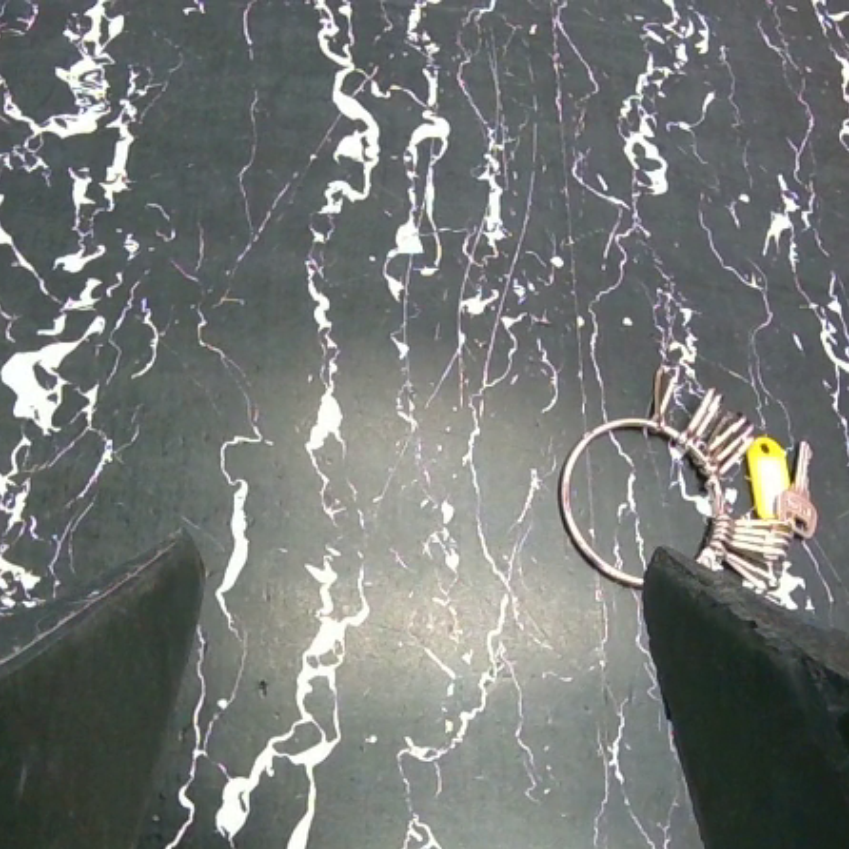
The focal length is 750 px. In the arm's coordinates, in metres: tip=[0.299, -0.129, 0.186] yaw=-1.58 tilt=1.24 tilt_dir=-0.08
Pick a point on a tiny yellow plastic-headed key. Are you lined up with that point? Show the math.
Tiny yellow plastic-headed key: at (766, 457)
Where the gripper would land if it went straight down: (331, 650)
Error right in the image ≈ 0.214 m
Error up in the image ≈ 0.102 m
Image right, in the arm's axes = (cos(yaw), sin(yaw)) = (cos(-1.58), sin(-1.58)) = (-0.009, -1.000)
Image up, in the arm's axes = (-sin(yaw), cos(yaw)) = (1.000, -0.009)
Move = error right × image right + error up × image up = 0.214 × (-0.009, -1.000) + 0.102 × (1.000, -0.009) = (0.100, -0.215) m
Goal = tip + move = (0.299, -0.129) + (0.100, -0.215) = (0.399, -0.344) m
Distance to move = √(0.100² + (-0.215)²) = 0.237 m
Lined up (within 0.02 m)? 0.237 ≥ 0.02, so no
